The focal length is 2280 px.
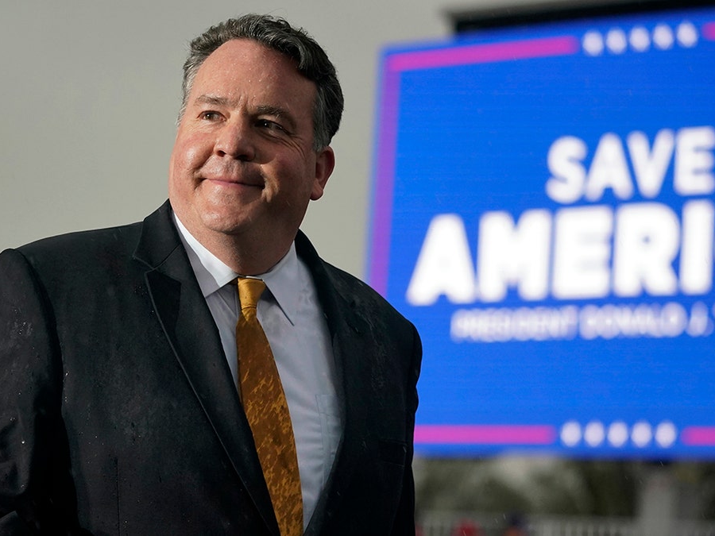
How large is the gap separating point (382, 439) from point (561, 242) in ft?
31.5

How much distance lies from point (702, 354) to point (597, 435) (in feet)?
2.39

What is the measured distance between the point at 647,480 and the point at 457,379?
1030cm

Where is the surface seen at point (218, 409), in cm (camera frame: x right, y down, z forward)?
(-15, 16, 251)

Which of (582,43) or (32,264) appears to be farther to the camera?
(582,43)

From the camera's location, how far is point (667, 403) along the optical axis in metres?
11.7

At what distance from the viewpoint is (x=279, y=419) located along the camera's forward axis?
264cm

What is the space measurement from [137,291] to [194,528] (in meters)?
0.33

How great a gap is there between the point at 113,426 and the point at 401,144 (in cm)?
1103

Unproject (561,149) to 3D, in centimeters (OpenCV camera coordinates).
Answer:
(112, -65, 1254)

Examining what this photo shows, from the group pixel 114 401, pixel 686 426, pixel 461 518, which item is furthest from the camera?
pixel 461 518

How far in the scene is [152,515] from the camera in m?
2.44

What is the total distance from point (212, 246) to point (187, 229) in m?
0.06

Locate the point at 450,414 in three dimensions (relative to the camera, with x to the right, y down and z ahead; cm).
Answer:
(52, 81, 1261)

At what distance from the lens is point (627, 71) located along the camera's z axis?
41.0 ft

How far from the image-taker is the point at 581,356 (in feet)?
39.8

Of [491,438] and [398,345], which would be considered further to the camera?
[491,438]

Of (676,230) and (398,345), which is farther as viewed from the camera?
(676,230)

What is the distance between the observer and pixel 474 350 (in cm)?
1265

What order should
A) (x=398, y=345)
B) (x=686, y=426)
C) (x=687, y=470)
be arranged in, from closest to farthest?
(x=398, y=345), (x=686, y=426), (x=687, y=470)

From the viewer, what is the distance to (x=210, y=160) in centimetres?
276

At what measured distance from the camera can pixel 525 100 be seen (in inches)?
506

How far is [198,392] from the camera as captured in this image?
252cm
